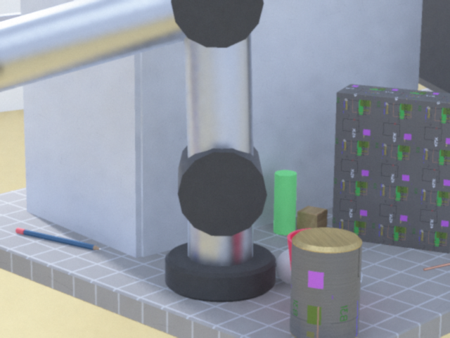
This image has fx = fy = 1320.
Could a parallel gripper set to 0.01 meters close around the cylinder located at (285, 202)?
No
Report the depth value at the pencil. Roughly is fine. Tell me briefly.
Roughly 1.7 meters from the viewpoint.
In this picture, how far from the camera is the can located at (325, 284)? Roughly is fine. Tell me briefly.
Somewhere near 1.4 meters.
